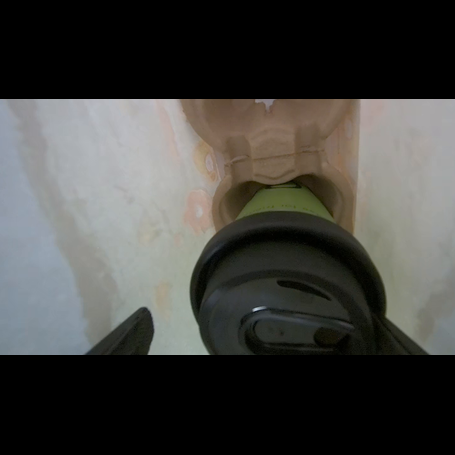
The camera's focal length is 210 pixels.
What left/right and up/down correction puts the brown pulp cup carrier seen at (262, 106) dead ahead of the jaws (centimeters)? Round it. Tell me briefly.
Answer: Just 1 centimeter to the right and 7 centimeters up.
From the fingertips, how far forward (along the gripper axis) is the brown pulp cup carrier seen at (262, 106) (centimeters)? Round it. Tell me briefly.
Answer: 10 centimeters from the fingertips.
